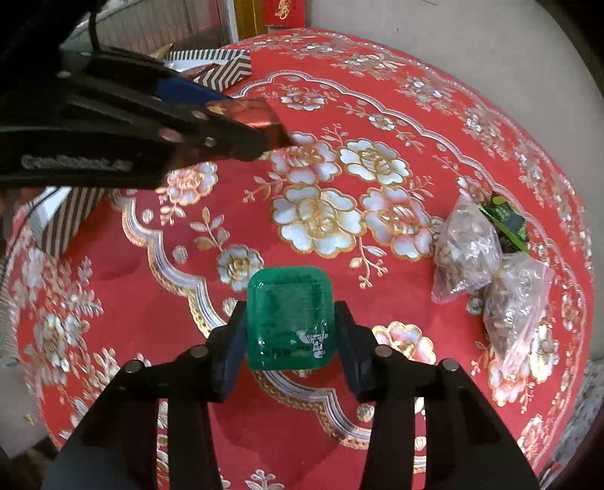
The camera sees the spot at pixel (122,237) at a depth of 151 millimeters.
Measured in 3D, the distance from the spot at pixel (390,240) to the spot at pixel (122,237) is 201 millimeters.
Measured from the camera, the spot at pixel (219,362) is 72 millimeters away.
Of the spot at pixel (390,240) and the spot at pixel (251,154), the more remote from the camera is the spot at pixel (390,240).
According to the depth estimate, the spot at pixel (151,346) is 119 millimeters from the camera.
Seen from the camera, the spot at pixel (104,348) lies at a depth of 115 millimeters.
